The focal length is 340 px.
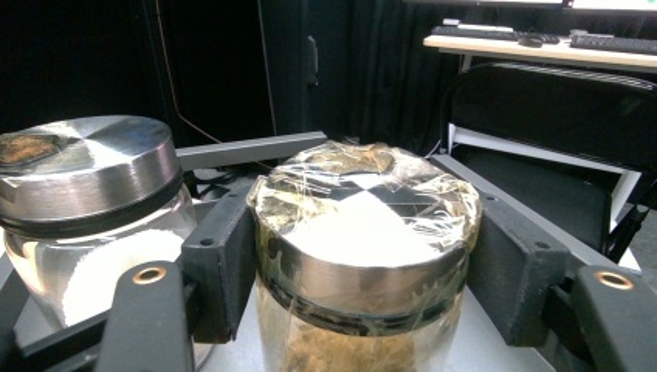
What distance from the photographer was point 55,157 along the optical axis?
106mm

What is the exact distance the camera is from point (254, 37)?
42.78 inches

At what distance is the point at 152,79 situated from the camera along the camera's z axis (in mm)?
1151

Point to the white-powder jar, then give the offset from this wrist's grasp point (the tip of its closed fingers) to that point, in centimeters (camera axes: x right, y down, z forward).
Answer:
(84, 172), offset (-8.2, -1.0, -1.2)

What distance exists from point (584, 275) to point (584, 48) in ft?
5.024

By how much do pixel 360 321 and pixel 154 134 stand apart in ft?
0.341

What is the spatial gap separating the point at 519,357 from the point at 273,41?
113.9cm

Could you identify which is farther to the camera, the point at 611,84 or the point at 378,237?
the point at 611,84

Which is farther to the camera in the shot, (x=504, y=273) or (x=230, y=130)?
(x=230, y=130)

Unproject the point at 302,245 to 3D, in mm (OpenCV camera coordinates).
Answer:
(-5, 12, 69)

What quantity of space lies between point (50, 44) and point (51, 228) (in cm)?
110.0

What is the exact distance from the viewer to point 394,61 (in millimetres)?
1999

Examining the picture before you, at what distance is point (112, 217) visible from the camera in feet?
0.355

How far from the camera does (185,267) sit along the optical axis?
0.069 metres

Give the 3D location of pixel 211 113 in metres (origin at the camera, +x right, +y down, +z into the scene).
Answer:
(-0.447, -0.276, 1.290)

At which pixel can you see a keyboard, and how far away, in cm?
[498, 34], 140.9 cm

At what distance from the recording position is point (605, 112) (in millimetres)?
671

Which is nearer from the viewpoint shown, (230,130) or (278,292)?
(278,292)

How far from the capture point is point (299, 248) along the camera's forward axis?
0.068 m
